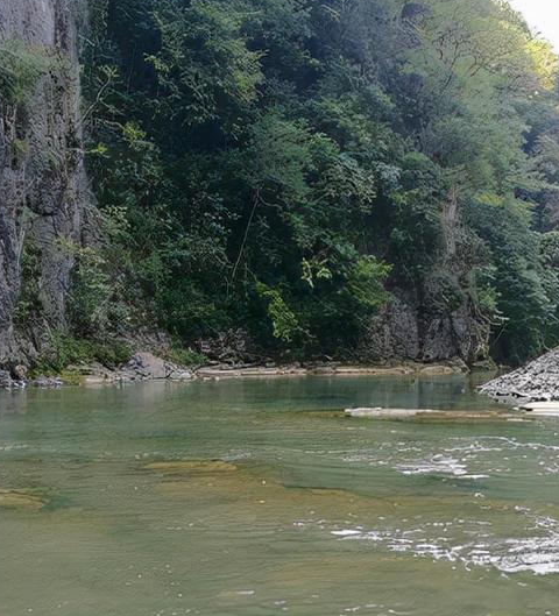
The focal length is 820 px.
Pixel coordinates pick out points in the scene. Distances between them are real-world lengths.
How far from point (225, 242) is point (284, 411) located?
1517cm

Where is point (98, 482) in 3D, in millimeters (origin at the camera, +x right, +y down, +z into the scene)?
(-1595, 1537, 7260)

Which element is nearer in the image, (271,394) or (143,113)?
(271,394)

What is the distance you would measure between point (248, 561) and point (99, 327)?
19.0m

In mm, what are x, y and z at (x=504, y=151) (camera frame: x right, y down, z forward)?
(9810, -6797, 35759)

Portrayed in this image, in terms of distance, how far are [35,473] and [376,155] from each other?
25.4 m

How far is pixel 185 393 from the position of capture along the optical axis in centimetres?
1827

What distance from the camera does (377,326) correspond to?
3095 centimetres

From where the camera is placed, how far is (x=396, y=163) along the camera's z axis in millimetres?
32203

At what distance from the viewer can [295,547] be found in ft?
16.9

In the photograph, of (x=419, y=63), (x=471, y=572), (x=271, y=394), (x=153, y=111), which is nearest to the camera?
(x=471, y=572)

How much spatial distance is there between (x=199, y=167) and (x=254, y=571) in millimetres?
24765

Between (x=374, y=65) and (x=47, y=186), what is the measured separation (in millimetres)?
17280

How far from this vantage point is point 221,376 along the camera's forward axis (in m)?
24.7

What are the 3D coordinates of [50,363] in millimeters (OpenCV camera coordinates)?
(-5757, 1405, 20631)

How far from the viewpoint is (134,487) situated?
7074 mm

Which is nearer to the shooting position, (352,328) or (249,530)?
(249,530)

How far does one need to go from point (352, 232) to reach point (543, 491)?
962 inches

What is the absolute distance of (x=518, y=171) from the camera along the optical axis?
1499 inches

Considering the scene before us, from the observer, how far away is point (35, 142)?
72.0ft

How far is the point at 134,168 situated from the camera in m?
27.0

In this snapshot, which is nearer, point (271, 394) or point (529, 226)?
point (271, 394)

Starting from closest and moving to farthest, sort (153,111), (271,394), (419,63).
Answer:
(271,394) → (153,111) → (419,63)
